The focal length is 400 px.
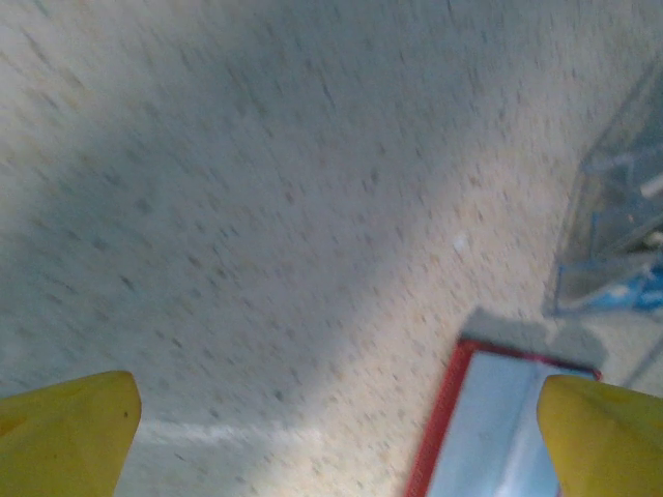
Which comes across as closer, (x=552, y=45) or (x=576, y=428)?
(x=576, y=428)

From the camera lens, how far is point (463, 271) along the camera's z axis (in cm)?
21.6

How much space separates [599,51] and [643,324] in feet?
0.717

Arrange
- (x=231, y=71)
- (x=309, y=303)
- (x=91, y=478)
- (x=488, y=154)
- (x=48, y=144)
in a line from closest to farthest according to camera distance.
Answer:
(x=91, y=478) → (x=48, y=144) → (x=231, y=71) → (x=309, y=303) → (x=488, y=154)

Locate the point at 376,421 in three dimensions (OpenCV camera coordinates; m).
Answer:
(0.023, 0.089, 0.205)

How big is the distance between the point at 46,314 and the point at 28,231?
28 millimetres

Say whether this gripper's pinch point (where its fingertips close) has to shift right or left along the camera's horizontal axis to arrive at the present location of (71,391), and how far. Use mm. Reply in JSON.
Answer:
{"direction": "left", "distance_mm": 53}

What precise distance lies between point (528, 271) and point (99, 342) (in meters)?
0.225

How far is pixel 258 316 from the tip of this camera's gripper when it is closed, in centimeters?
7.9

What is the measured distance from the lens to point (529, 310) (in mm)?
249

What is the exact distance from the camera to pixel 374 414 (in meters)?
0.204

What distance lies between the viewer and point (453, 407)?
22.2 cm

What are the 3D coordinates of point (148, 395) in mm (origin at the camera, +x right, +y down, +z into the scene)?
(-69, 55, 150)

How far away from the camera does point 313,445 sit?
189 millimetres

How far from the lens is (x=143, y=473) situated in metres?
0.154

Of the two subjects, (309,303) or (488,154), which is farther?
(488,154)

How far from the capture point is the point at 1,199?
0.395ft

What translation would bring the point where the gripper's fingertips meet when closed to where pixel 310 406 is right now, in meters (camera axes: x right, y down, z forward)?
(-0.011, 0.039, 0.092)

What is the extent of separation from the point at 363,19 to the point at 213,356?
0.492 ft

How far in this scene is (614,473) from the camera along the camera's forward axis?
68 millimetres

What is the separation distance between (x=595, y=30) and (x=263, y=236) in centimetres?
23.0

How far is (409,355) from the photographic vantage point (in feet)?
0.683

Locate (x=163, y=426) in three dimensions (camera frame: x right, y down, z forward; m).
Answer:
(-0.065, 0.069, 0.155)

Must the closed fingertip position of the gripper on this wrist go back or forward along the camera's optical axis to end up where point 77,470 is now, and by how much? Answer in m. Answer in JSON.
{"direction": "back", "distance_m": 0.020}

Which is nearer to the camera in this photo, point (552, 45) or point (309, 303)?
point (309, 303)

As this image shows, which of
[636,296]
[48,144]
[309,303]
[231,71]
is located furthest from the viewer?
[636,296]

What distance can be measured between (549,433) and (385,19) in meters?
0.162
